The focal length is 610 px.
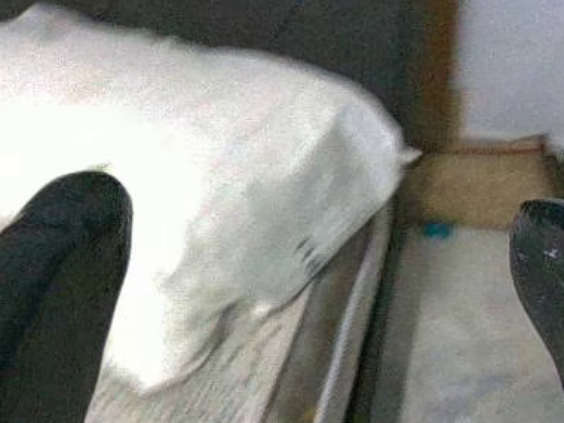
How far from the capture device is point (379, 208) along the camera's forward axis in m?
0.62

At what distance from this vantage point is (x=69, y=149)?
55.8 cm

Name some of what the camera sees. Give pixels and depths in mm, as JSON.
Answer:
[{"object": "pillow", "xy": [149, 193], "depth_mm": 516}]

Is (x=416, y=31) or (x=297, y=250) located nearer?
(x=297, y=250)

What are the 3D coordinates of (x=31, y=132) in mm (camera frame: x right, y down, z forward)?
(-243, -77, 586)

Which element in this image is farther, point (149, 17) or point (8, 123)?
point (149, 17)

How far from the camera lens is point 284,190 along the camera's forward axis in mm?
544

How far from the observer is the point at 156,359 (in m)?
0.51

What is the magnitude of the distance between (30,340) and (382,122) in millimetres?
586

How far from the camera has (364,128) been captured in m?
0.61

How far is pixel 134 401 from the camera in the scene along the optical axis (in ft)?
1.68

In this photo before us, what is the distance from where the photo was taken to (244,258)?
52.7 centimetres

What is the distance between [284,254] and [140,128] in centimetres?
17.5

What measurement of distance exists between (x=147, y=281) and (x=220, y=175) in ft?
0.35

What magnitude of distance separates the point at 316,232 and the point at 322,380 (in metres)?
0.14

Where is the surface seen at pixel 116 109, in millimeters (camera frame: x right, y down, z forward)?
(-157, -97, 572)

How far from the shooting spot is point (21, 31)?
73.6 cm

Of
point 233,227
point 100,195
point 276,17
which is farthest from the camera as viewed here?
point 276,17
